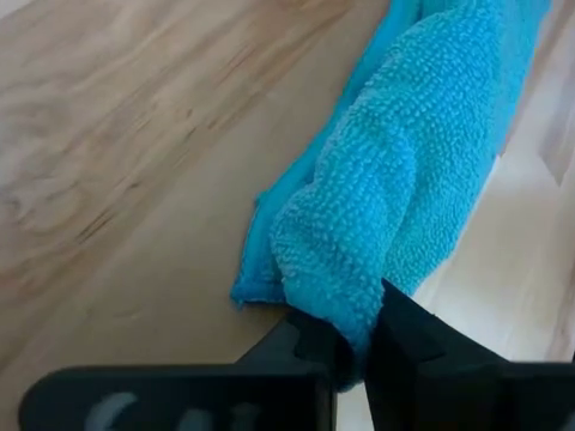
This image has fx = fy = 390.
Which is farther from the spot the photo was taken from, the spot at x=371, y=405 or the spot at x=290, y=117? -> Looks like the spot at x=290, y=117.
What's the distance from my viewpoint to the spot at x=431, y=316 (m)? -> Looks like 0.073 meters.
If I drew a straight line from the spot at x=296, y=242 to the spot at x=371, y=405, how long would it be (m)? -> Approximately 0.040 meters.
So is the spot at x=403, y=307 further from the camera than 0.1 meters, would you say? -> No
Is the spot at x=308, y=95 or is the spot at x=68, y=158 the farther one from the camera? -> The spot at x=308, y=95 sits farther back.
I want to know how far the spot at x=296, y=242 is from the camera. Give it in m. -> Depth: 0.095 meters.
